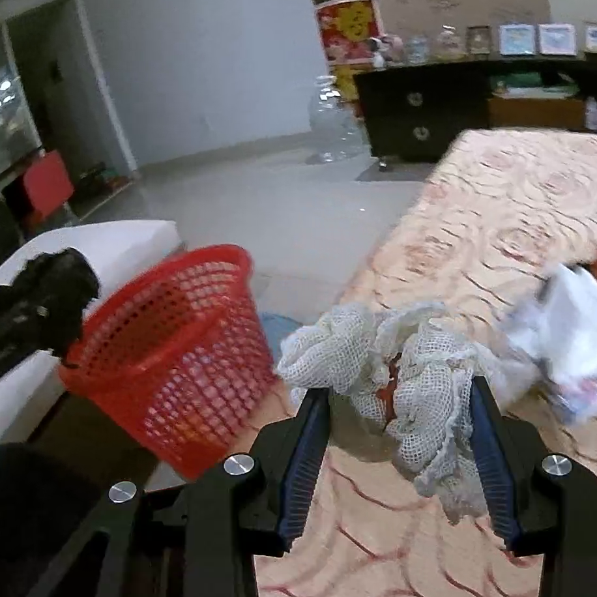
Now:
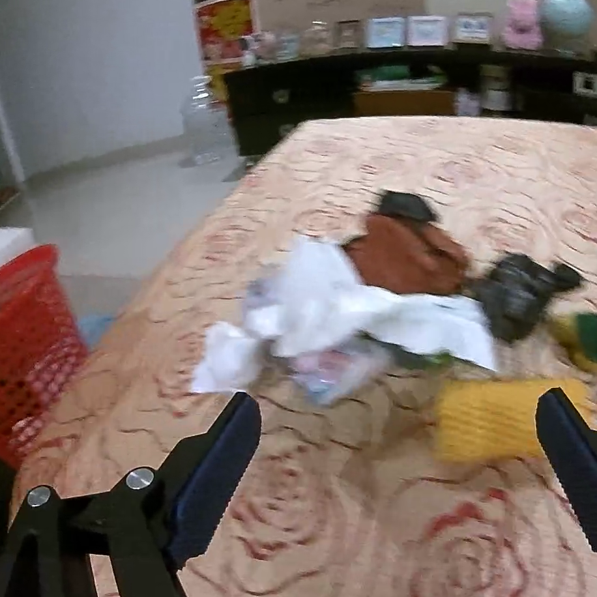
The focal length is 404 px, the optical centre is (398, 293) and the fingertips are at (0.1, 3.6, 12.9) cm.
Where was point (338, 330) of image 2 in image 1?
out of view
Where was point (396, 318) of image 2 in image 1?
out of view
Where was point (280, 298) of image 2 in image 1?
[535, 323]
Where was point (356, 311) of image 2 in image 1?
out of view
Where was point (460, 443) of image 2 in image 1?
out of view
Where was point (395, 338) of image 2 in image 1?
out of view
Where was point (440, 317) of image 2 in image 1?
out of view
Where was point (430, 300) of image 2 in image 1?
out of view
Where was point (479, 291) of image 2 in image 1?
out of view
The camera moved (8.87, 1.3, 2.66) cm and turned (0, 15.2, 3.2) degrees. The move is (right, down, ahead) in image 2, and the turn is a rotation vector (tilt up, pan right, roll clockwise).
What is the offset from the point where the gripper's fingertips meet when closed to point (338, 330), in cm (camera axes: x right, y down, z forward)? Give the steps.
Match in image 1: out of view, so can't triangulate
Depth ≈ 19.5 cm
Right of the camera = (x - centre x) * depth / focal length = (338 - 398) * 19.5 / 404 = -2.9 cm
Down from the camera = (y - centre y) * depth / focal length = (330 - 293) * 19.5 / 404 = 1.8 cm
Offset = (right, down, depth) - fingertips = (-2.9, 1.8, 19.5) - (0.1, 3.6, 12.9) = (-3.0, -1.8, 6.6) cm
Would the fingertips close on that exact spot? no
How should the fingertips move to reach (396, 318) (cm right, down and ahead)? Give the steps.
Match in image 1: out of view, so can't triangulate
Depth ≈ 21.1 cm
Right of the camera = (x - centre x) * depth / focal length = (396 - 398) * 21.1 / 404 = -0.1 cm
Down from the camera = (y - centre y) * depth / focal length = (318 - 293) * 21.1 / 404 = 1.3 cm
Offset = (right, down, depth) - fingertips = (-0.1, 1.3, 21.1) - (0.1, 3.6, 12.9) = (-0.2, -2.3, 8.2) cm
Would the fingertips close on that exact spot? no
